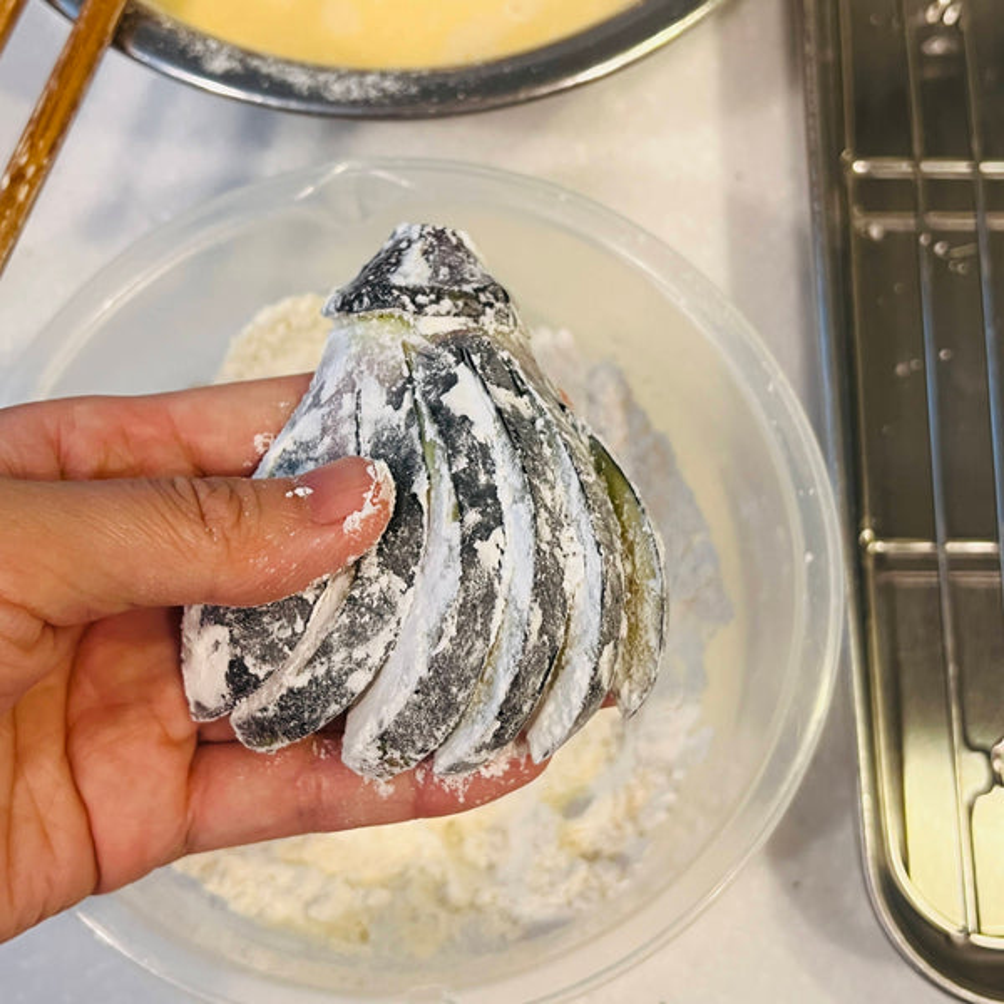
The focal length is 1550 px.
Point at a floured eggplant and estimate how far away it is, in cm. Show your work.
Location: (454, 548)
Edges: (424, 758), (464, 236)
Size in pixels = √((464 − 424)² + (758 − 236)²) = 524 px
True size ≈ 9.3 cm
Depth = focal length × true size ÷ size in pixels = 1550 × 9.3 ÷ 524 = 27.5 cm
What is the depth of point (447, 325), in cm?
28.4
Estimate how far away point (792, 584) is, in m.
0.34
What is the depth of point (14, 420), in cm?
30.3
